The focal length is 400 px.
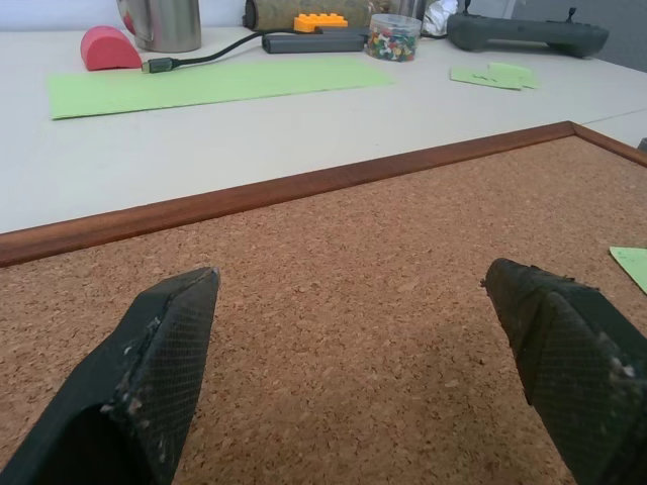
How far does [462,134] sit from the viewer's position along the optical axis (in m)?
0.304

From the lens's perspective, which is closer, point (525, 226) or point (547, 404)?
point (547, 404)

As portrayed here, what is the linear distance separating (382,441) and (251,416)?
0.035 m

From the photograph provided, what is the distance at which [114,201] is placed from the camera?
0.648 feet

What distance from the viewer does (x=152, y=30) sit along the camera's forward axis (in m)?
0.398

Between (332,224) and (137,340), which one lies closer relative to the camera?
(137,340)

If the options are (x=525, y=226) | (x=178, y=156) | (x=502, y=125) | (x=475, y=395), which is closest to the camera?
(x=475, y=395)

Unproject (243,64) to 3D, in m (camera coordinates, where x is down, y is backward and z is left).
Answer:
(-0.184, -0.403, 0.083)

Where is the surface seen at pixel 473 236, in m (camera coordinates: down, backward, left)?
(-0.004, -0.178, -0.066)

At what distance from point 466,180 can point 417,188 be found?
33 millimetres

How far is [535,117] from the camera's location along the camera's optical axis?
1.156ft

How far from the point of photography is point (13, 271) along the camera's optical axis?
140 millimetres

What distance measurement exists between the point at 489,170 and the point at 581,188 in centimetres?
5.1

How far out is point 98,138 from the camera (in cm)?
24.8

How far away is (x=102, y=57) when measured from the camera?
1.130 ft

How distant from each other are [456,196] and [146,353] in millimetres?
176

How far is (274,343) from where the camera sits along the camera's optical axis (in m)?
0.125

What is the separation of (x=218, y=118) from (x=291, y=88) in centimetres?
9.5

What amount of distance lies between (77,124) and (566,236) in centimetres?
29.8

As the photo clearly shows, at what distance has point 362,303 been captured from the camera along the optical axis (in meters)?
0.141

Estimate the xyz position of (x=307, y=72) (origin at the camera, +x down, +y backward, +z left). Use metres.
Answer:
(-0.174, -0.400, 0.017)

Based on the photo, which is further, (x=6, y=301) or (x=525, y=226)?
(x=525, y=226)

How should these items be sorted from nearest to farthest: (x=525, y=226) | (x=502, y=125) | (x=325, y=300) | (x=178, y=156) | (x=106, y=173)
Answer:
(x=325, y=300)
(x=525, y=226)
(x=106, y=173)
(x=178, y=156)
(x=502, y=125)
